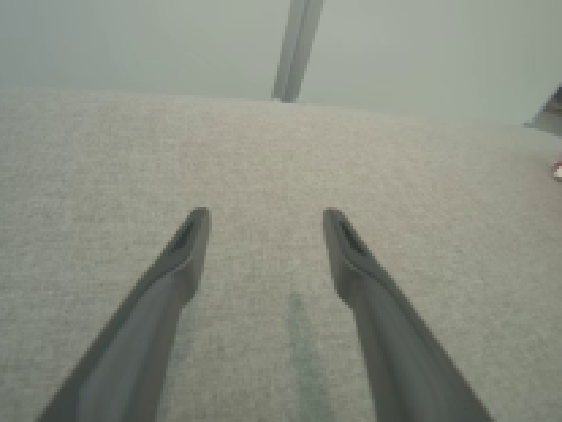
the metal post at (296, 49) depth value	60.4 cm
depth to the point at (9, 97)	21.0 cm
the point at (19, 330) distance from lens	9.4 cm
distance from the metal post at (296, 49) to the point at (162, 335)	65.9 cm
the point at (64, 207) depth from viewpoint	13.7 cm
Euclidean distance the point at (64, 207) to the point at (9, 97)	16.5 cm
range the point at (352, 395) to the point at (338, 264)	5.8 cm
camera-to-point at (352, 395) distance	10.9 cm
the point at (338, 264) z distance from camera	8.8 cm
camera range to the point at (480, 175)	26.4 cm
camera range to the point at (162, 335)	6.7 cm
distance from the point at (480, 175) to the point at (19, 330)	33.0 cm
